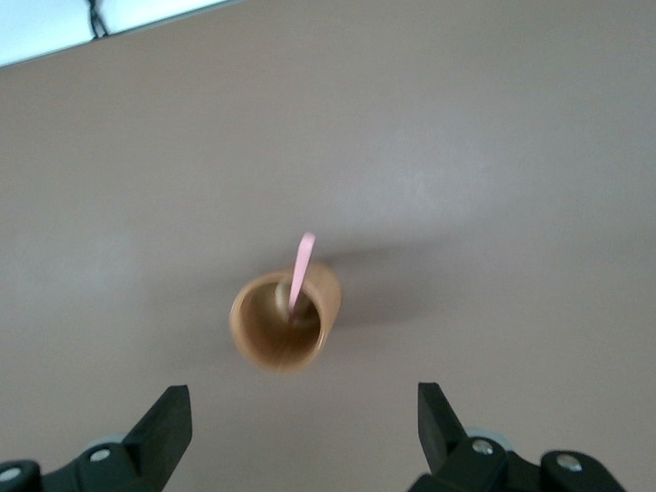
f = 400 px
Which is the more distant of point (539, 29) and point (97, 280)? point (97, 280)
Which is the more distant of point (473, 446) and point (272, 400)? point (272, 400)
Tell me the distance between point (97, 280) and point (315, 179). Give it in centimeters. Digits only. 28.9
